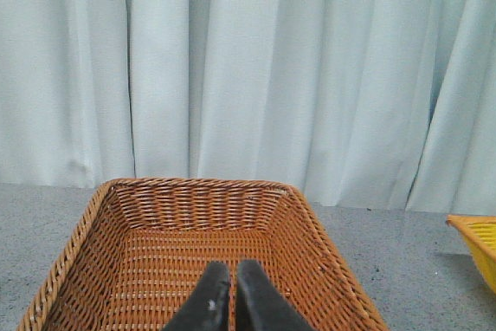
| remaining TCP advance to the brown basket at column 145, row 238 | 35 centimeters |
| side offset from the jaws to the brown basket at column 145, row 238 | 9 centimeters to the left |
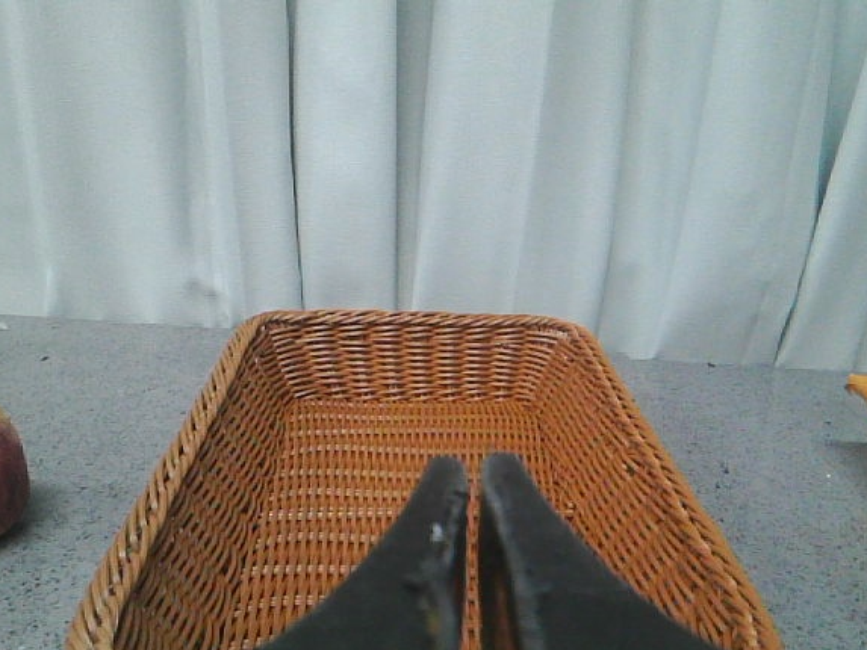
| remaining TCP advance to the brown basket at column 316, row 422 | 34 centimeters |
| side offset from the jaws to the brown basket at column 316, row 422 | 10 centimeters to the left |
